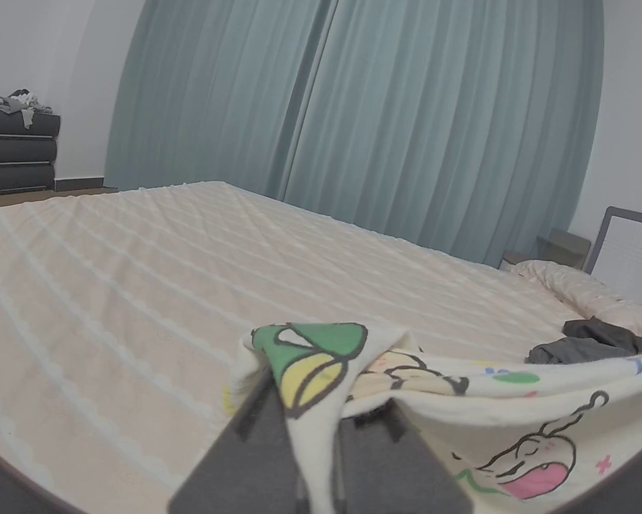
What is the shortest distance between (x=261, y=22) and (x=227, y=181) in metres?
1.025

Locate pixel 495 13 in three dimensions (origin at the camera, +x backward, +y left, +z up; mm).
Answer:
(-957, -1022, 1321)

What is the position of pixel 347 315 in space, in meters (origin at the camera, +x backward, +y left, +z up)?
(-0.497, -0.047, -0.107)

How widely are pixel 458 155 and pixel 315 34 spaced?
106.7 centimetres

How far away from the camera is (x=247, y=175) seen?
1.510 metres

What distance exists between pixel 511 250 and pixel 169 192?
1.810m

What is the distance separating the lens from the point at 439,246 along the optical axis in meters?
1.446

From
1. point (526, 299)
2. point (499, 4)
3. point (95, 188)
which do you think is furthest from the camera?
point (95, 188)

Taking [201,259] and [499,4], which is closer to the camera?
[201,259]

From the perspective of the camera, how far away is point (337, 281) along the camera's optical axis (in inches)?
24.32

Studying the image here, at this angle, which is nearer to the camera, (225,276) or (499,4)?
(225,276)

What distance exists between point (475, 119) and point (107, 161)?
2.659 m

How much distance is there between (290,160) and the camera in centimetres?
144.9

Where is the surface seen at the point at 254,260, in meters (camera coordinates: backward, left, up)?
(-0.595, 0.148, -0.010)

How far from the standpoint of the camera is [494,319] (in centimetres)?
61.2

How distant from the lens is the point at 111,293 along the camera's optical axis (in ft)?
1.118

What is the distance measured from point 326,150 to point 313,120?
18.7 cm

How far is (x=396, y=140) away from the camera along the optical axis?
51.75 inches

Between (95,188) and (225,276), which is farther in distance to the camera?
(95,188)

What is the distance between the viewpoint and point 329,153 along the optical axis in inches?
55.14

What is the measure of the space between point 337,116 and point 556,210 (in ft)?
4.771

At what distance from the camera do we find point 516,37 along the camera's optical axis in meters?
0.981

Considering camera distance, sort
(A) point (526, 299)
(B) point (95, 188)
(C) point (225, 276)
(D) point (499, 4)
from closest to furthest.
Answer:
(C) point (225, 276)
(A) point (526, 299)
(D) point (499, 4)
(B) point (95, 188)
